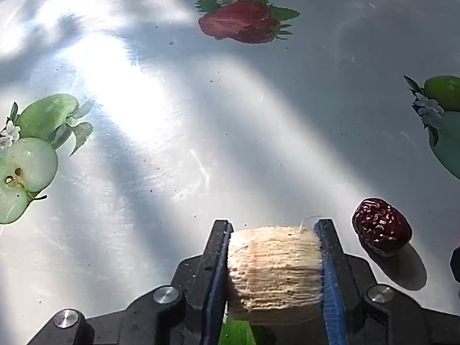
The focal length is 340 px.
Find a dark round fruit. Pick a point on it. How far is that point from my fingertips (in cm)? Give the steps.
Where the fingertips would meet: pixel (273, 229), depth ≈ 13.1 cm
Dark round fruit: pixel (384, 231), depth ≈ 12.9 cm
Ahead = object depth - fingertip depth = 12.9 - 13.1 = -0.2 cm
Right of the fingertips ≈ 4.5 cm
Down from the fingertips ≈ 0.2 cm
Distance = √(ahead² + right² + down²) = √((-0.2)² + 4.5² + 0.2²) = 4.5 cm
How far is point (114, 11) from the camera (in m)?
0.25
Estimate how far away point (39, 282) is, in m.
0.12
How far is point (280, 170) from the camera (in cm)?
16.3
